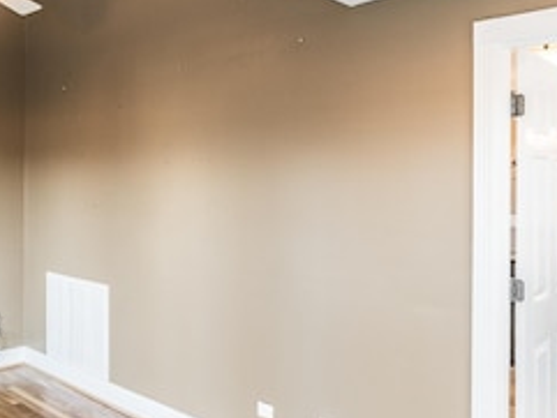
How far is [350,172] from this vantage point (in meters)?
2.95

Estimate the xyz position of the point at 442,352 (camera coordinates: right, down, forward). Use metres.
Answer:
(0.67, 0.60, 2.69)

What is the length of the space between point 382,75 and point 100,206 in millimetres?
2445

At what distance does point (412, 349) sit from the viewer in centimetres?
279

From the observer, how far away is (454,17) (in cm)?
258

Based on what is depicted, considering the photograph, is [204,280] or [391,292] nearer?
[391,292]

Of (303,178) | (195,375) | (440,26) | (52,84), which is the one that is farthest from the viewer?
(52,84)

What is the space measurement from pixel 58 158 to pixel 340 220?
8.88ft

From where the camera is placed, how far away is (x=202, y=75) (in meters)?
3.61

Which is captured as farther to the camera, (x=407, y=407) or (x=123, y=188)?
(x=123, y=188)

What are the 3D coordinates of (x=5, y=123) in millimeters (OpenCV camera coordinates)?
(-2338, -734, 4877)

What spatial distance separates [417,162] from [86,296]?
9.27ft

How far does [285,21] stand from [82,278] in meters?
2.55

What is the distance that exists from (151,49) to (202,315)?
5.81 ft

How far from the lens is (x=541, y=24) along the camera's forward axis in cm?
237

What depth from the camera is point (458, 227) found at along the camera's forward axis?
2614 mm

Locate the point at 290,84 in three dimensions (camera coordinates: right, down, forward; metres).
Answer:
(0.04, -0.66, 3.17)

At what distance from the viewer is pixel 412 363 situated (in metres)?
2.79

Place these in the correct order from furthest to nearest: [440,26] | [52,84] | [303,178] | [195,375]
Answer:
1. [52,84]
2. [195,375]
3. [303,178]
4. [440,26]

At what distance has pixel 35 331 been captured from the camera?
496 cm

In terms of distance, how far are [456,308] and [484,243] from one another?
306 mm

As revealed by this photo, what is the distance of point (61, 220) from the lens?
4685 mm

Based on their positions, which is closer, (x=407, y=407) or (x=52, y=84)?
(x=407, y=407)
